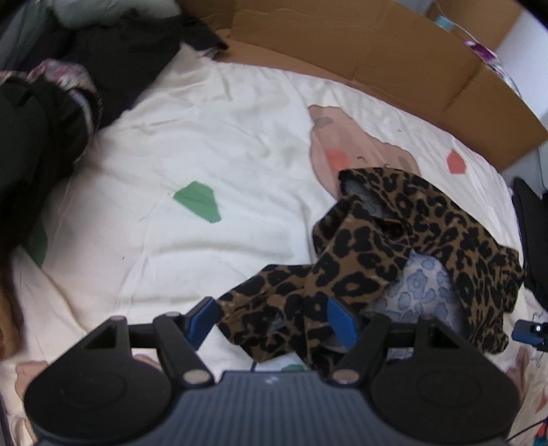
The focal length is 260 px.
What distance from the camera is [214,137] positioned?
11.86 inches

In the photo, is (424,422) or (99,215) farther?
(99,215)

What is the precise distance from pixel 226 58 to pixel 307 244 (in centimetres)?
37.0

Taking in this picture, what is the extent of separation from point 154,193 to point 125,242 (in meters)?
0.064

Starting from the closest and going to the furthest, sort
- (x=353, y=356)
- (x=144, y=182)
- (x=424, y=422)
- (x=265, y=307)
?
(x=424, y=422) → (x=353, y=356) → (x=265, y=307) → (x=144, y=182)

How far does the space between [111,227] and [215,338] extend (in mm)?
155

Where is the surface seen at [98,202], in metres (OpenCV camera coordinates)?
(-0.194, -0.040, 0.232)

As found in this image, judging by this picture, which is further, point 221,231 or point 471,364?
point 221,231

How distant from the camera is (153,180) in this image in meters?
0.260

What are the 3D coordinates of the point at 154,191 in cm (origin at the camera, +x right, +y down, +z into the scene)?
(-13.1, -5.1, 25.5)

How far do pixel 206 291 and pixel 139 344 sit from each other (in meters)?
0.142

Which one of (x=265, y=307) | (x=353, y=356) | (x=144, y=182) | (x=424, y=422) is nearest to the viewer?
(x=424, y=422)

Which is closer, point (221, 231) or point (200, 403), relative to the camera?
point (200, 403)

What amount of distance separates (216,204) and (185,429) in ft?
0.790

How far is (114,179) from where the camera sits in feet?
0.817

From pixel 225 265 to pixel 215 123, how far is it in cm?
19.6

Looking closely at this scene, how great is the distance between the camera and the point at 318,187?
11.79 inches

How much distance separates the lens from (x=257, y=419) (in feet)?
0.138

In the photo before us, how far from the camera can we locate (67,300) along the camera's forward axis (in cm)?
18.5

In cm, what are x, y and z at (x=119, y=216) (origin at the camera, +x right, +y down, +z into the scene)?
(-16.2, -2.2, 23.2)

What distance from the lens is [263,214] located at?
270mm

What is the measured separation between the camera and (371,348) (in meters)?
0.071

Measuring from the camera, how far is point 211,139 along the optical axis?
0.299m
